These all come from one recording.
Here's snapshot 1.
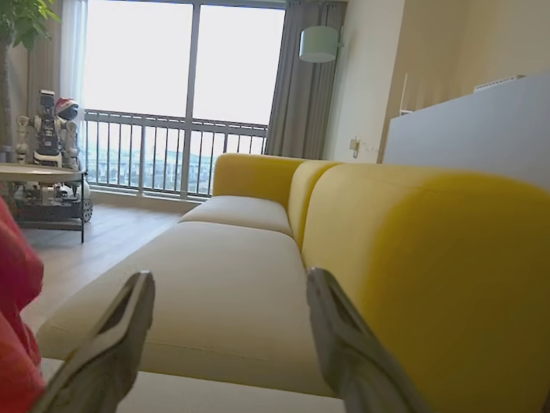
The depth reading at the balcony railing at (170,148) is 3.8m.
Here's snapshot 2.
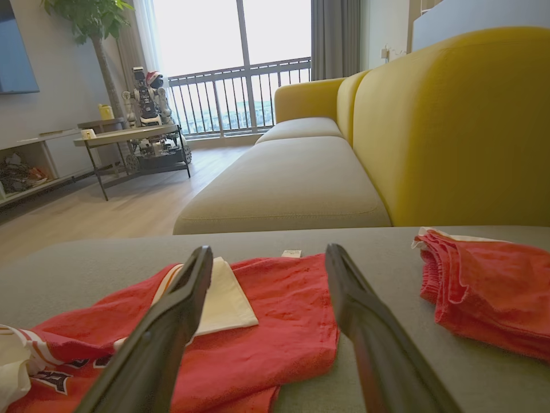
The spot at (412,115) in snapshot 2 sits 0.6m from the camera.
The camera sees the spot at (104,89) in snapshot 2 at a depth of 3.2m.
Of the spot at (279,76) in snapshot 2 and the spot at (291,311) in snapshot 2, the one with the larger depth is the spot at (279,76) in snapshot 2.
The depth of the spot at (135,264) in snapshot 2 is 0.4m.
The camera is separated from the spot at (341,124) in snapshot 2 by 2.0m.
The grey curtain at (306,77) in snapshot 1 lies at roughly 3.5m from the camera.
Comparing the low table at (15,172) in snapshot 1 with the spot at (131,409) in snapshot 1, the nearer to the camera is the spot at (131,409) in snapshot 1.
